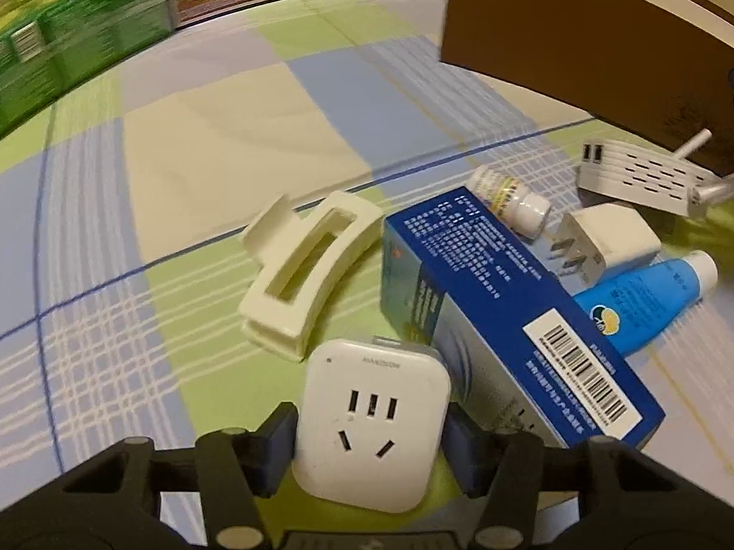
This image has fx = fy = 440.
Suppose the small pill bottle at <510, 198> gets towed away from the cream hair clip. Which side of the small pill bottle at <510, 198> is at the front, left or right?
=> right
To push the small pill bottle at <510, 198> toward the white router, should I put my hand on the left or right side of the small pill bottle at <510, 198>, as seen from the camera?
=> left
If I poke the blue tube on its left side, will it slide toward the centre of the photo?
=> no
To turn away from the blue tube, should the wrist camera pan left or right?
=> left
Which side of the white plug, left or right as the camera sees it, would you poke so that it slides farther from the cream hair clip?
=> left
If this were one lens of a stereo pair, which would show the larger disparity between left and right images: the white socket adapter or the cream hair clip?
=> the white socket adapter
